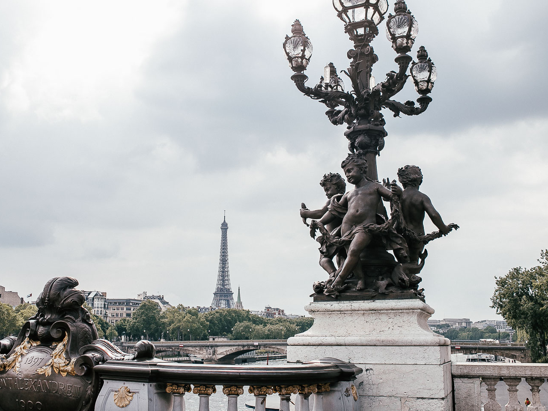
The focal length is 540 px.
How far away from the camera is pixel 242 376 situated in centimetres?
368

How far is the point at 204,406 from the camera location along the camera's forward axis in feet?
12.4

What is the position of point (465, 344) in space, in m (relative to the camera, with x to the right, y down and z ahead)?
(21.45, 15.55, 60.19)

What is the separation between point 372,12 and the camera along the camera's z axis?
8.64 metres

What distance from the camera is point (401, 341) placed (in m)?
6.00

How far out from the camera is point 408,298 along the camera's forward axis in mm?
6420

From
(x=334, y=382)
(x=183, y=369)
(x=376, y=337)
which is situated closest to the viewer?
(x=183, y=369)

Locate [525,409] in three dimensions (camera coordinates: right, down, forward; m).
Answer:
(2.90, 2.36, 6.22)

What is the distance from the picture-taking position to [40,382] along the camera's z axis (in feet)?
13.1

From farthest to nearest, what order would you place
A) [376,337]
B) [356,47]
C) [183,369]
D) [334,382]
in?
[356,47], [376,337], [334,382], [183,369]

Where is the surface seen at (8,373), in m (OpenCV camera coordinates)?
(-2.08, 1.32, 4.18)

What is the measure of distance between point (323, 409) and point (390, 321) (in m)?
2.29

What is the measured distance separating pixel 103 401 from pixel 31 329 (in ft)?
3.12

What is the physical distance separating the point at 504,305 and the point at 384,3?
122 feet

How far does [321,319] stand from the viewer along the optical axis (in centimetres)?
673

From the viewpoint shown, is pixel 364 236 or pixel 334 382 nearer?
pixel 334 382

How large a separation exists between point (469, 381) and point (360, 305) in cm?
156

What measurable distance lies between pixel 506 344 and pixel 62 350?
7469 centimetres

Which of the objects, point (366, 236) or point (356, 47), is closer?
point (366, 236)

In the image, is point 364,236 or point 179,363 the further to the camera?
point 364,236

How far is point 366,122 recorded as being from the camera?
323 inches

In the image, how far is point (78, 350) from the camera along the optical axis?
4015 mm

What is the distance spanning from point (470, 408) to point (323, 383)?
308cm
